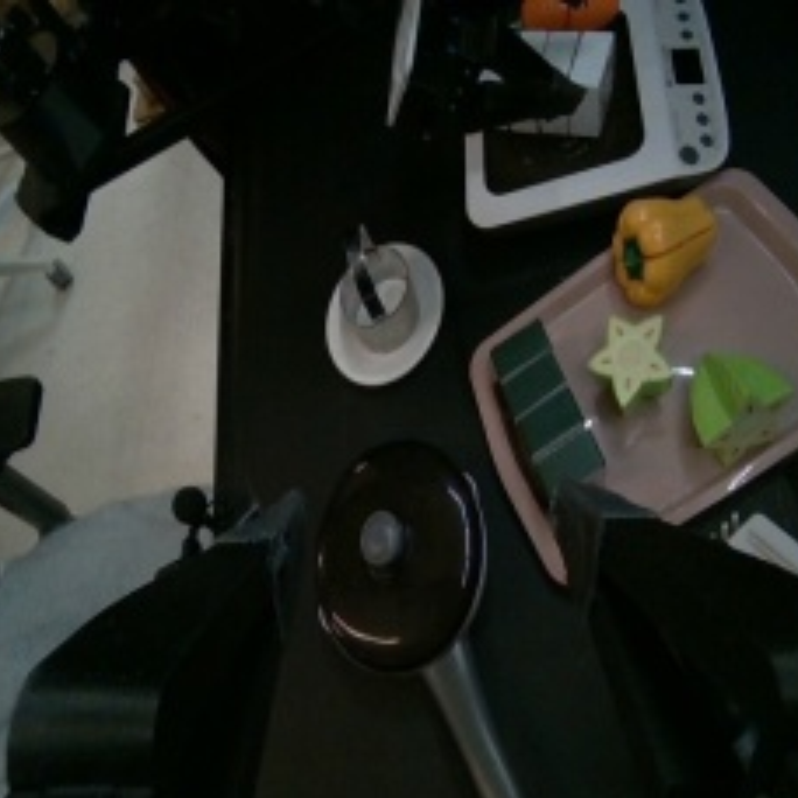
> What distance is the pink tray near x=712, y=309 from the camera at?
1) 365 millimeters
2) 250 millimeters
1
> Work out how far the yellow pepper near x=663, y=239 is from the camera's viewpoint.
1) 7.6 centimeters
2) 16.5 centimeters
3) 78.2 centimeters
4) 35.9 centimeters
4
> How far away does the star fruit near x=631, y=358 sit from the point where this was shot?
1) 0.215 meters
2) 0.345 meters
2
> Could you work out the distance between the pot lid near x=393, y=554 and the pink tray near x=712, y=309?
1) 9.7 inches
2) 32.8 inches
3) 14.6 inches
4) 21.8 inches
1
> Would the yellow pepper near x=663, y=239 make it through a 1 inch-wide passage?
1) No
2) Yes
1
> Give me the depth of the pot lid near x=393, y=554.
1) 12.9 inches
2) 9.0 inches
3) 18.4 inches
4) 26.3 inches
1
